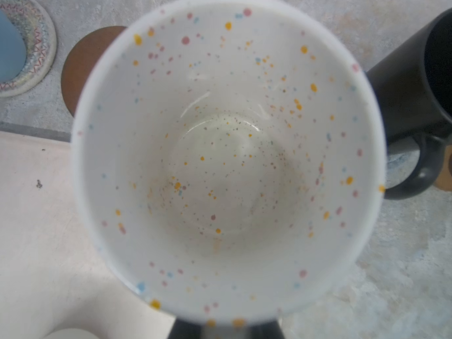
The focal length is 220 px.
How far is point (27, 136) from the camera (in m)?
0.213
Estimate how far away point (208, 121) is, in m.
0.145
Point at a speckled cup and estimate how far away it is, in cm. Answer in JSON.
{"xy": [229, 153], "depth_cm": 14.5}
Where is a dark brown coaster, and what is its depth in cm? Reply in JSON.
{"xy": [89, 49], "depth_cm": 22.7}
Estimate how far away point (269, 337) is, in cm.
6.0
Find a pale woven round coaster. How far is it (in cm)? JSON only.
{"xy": [27, 15], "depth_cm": 23.4}
